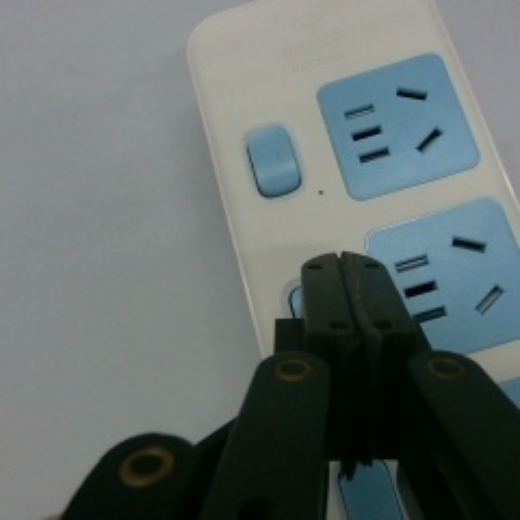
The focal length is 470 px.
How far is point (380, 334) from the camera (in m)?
0.07
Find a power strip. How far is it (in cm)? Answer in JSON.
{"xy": [360, 170], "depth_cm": 11.8}
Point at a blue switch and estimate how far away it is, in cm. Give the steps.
Location: (271, 150)
Opposite edges: (251, 167), (293, 155)
Size in pixels = sqrt((293 - 251)^2 + (167 - 155)^2) = 44 px
Actual size: about 1.1 cm
Distance from the camera = focal length * actual size / size in pixels = 470 * 1.1 / 44 = 11.8 cm
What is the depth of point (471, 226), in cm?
11.2
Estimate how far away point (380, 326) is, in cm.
7.7
